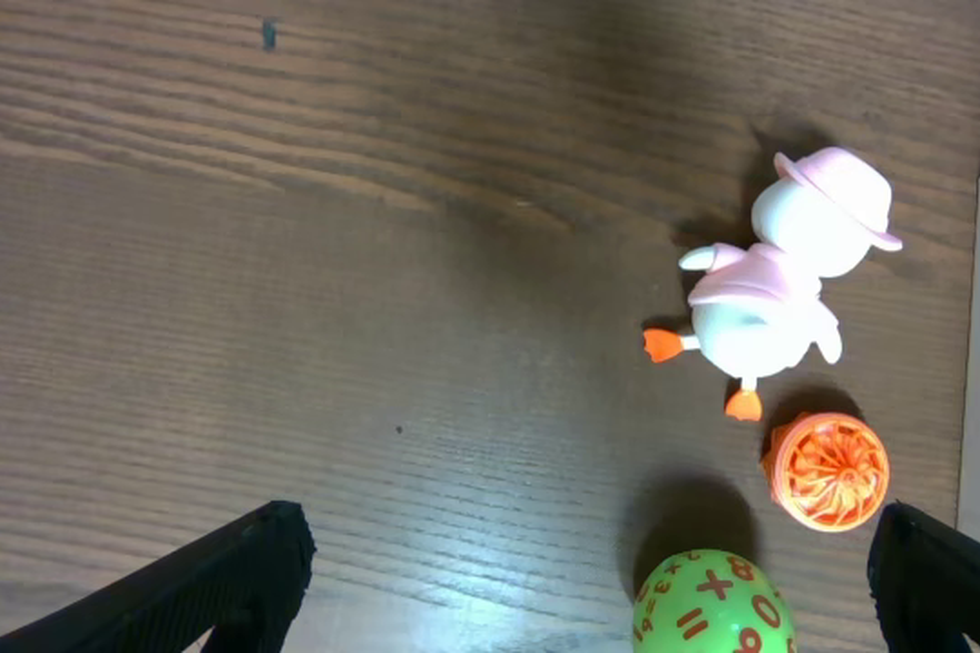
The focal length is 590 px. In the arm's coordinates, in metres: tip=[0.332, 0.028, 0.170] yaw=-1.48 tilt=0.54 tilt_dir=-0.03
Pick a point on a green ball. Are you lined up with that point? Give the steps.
Green ball: at (710, 604)
Going straight down, the gripper lands at: (547, 430)
Error right in the image ≈ 0.060 m
Error up in the image ≈ -0.060 m
Image right, in the arm's axes = (cos(yaw), sin(yaw)) = (cos(-1.48), sin(-1.48)) = (0.091, -0.996)
Image up, in the arm's axes = (-sin(yaw), cos(yaw)) = (0.996, 0.091)
Move = error right * image right + error up * image up = 0.060 * (0.091, -0.996) + (-0.060) * (0.996, 0.091) = (-0.054, -0.065) m
New position = tip + move = (0.332, 0.028) + (-0.054, -0.065) = (0.278, -0.037) m
Distance to move = sqrt((-0.054)^2 + (-0.065)^2) = 0.085 m
Lined up (within 0.02 m)? 0.085 >= 0.02, so no
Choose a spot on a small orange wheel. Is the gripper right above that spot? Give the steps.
Small orange wheel: at (823, 463)
Going straight down, the gripper lands at: (547, 430)
Error right in the image ≈ 0.119 m
Error up in the image ≈ -0.012 m
Image right, in the arm's axes = (cos(yaw), sin(yaw)) = (cos(-1.48), sin(-1.48)) = (0.091, -0.996)
Image up, in the arm's axes = (-sin(yaw), cos(yaw)) = (0.996, 0.091)
Move = error right * image right + error up * image up = 0.119 * (0.091, -0.996) + (-0.012) * (0.996, 0.091) = (-0.001, -0.120) m
New position = tip + move = (0.332, 0.028) + (-0.001, -0.120) = (0.331, -0.092) m
Distance to move = sqrt((-0.001)^2 + (-0.120)^2) = 0.120 m
Lined up (within 0.02 m)? 0.120 >= 0.02, so no
